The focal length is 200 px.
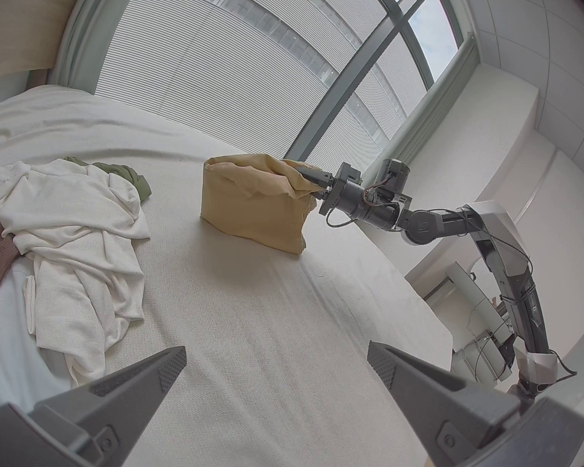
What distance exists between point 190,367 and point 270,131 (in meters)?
1.417

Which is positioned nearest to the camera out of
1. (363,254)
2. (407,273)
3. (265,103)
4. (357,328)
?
(357,328)

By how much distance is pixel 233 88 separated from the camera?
97.5cm

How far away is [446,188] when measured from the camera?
1.611 meters

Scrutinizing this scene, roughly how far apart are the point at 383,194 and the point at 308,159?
1234 millimetres

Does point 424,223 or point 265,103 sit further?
point 265,103

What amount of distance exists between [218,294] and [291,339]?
122mm

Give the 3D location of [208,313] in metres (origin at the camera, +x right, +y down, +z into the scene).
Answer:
(-0.100, 0.095, 0.209)

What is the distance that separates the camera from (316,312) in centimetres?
33.7

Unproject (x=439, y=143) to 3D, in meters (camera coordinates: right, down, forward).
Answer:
(1.532, -0.947, 1.674)

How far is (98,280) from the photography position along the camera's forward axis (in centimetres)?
12.0

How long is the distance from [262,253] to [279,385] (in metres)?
0.238

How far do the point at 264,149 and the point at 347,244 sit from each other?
951 millimetres

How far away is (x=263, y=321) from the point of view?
0.253 meters

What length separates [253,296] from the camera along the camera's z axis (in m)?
0.279

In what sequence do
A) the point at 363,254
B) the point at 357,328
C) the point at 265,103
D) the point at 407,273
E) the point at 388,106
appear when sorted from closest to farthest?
the point at 357,328 < the point at 363,254 < the point at 265,103 < the point at 388,106 < the point at 407,273

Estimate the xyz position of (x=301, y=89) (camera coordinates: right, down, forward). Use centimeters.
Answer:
(8.6, -99.7, 118.5)

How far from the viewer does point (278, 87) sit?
43.51 inches

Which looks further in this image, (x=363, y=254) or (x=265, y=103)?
(x=265, y=103)

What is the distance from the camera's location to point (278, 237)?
0.397 m

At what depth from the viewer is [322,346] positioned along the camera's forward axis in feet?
0.915

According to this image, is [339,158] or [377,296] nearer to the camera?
[377,296]

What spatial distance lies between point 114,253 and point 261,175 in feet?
0.700
